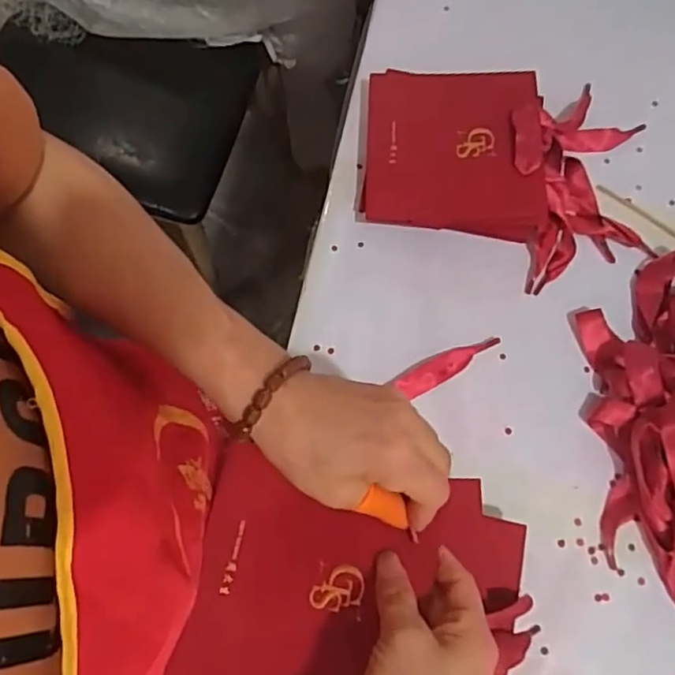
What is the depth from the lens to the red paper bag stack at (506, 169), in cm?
49.1
